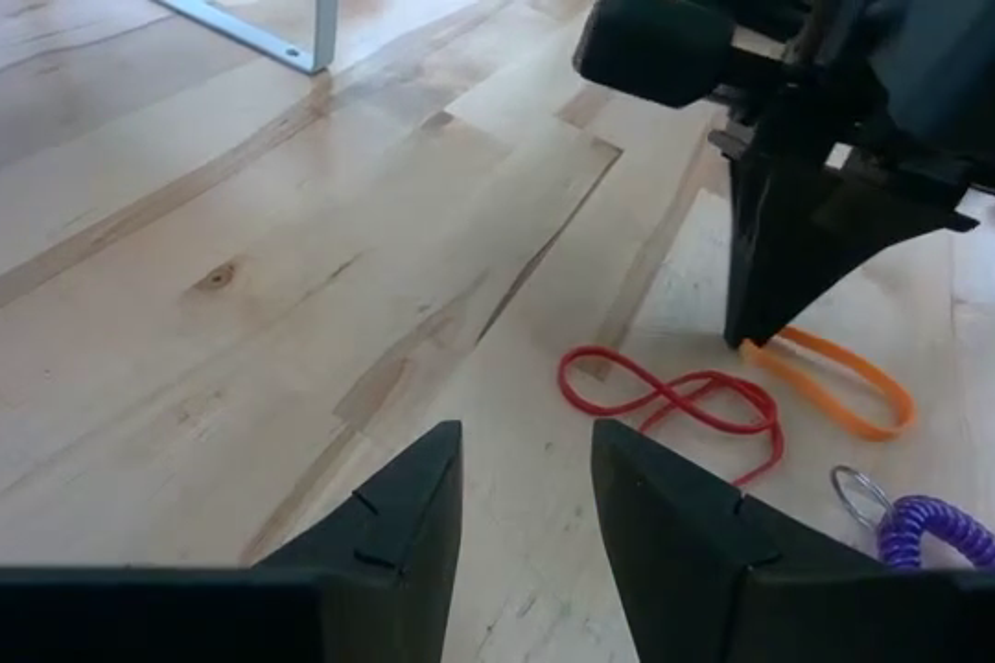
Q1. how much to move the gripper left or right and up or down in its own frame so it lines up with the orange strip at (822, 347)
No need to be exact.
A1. Move the gripper 13 centimetres to the right and 3 centimetres down.

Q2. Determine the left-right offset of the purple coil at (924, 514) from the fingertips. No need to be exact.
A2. My estimate is 13 centimetres to the right.

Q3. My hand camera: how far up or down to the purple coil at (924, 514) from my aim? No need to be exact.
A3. Looks like 6 centimetres down.

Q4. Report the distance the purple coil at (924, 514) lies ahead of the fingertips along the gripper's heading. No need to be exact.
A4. Approximately 6 centimetres.

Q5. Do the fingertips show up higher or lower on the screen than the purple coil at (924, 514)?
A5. The fingertips are higher in the photo.

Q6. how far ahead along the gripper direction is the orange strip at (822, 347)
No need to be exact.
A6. 13 centimetres.

